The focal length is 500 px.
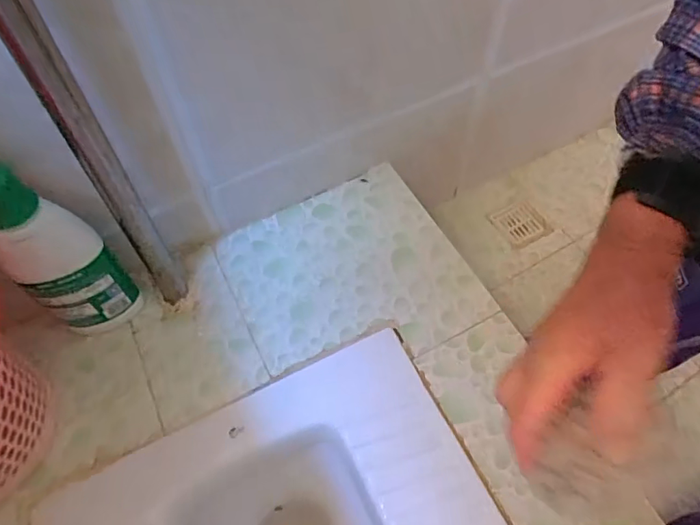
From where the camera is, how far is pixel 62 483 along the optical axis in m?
0.544

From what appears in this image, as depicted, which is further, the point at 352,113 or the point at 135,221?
the point at 352,113

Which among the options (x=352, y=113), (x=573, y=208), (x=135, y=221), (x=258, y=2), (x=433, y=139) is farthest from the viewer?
(x=573, y=208)

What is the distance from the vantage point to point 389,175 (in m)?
0.747

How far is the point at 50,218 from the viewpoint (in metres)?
0.485

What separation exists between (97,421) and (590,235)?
833 mm

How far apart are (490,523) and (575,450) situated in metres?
0.329

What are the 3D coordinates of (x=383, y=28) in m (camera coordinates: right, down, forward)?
(0.038, -0.259, 0.545)

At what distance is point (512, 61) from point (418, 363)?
46.3cm

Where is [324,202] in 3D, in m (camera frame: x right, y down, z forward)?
(-0.035, -0.087, 0.728)

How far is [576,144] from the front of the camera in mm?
1057

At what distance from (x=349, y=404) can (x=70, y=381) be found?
0.322 m

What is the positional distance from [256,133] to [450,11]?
26.7 centimetres

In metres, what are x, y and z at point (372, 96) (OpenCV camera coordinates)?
(0.030, -0.211, 0.629)

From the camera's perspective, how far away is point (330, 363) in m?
0.609

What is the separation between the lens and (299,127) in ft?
2.045

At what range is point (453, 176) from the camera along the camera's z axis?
85.9 cm

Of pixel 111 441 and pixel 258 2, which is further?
pixel 111 441

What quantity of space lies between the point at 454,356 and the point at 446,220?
380mm

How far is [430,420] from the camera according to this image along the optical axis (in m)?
0.573

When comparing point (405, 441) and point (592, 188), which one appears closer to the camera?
point (405, 441)

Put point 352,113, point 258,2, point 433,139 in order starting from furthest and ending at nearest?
point 433,139, point 352,113, point 258,2

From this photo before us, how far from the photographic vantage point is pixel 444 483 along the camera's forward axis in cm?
53.7
